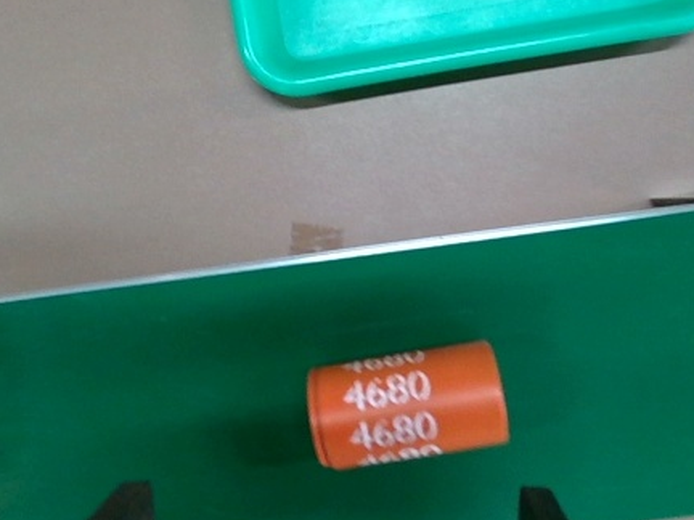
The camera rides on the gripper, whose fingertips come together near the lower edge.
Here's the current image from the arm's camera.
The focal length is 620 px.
Work out how far left or right the orange cylinder is from the claw. Give it in centimetres. Reply in plain English.
Answer:
That's 2.1cm to the right.
Where is the green tray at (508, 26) left-right relative to the gripper fingers, and how far in centimetres? Reply in plain English.
Answer:
My estimate is 8.0cm to the right.
Determine if the end effector, advanced 20cm along its pointing direction, would still be short of the orange cylinder. Write 1 for yes and 0 for no.
Answer:
0
